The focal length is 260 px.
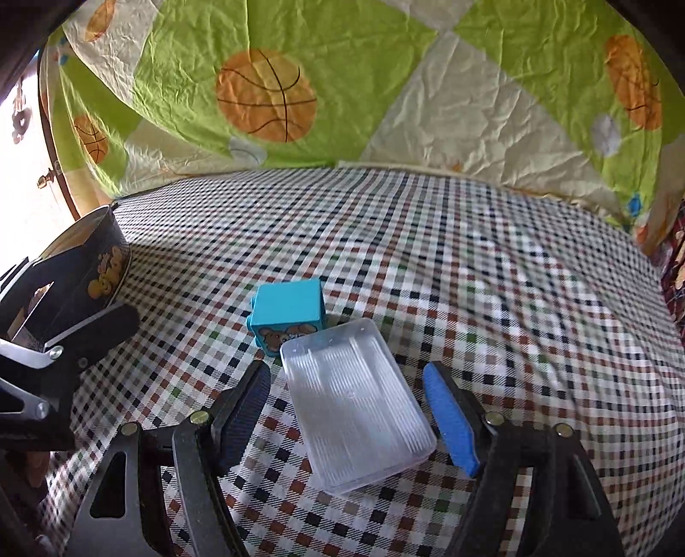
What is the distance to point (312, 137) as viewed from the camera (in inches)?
12.47

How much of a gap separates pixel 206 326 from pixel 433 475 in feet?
0.562

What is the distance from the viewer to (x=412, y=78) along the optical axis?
0.225 m

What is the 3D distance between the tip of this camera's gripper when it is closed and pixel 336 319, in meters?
0.046

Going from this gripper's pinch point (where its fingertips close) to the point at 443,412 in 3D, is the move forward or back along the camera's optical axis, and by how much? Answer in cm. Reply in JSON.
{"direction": "back", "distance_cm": 4.1}

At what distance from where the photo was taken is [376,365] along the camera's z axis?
0.398 feet

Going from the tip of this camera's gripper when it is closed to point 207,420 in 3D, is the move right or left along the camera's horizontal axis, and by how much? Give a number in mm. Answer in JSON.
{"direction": "left", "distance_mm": 45}

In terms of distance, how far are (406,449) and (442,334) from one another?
7.9 centimetres

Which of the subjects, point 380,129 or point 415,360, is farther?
point 380,129

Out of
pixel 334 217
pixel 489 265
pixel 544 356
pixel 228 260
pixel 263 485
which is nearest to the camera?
pixel 263 485

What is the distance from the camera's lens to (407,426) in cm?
10.0

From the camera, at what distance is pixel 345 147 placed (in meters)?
0.323

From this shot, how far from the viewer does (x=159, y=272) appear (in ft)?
0.725

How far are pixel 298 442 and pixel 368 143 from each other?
34.3cm

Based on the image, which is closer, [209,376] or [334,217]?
[209,376]

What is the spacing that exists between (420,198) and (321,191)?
0.388 ft

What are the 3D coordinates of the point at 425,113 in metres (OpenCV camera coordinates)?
(0.098, -0.224, 0.257)

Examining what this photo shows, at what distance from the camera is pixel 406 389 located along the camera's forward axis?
0.365 ft

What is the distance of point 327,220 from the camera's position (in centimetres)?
25.4

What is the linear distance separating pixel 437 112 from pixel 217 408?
35.2 centimetres

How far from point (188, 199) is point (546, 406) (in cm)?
49.3

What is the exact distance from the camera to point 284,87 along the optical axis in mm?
259

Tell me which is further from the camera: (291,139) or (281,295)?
(291,139)

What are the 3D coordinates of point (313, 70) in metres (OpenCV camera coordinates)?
(-0.040, -0.280, 0.238)

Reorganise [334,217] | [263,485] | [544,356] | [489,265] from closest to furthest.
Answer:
[263,485]
[544,356]
[489,265]
[334,217]

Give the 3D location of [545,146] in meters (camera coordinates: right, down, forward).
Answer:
(0.260, -0.193, 0.226)

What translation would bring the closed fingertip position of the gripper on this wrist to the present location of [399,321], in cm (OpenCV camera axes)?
(3.3, -2.0, 3.4)
